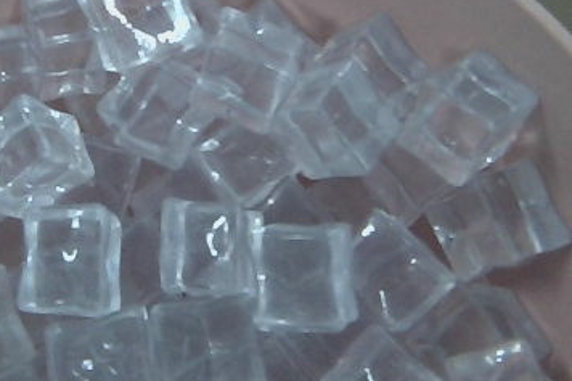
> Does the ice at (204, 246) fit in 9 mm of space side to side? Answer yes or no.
no
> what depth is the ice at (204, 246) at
about 181 mm
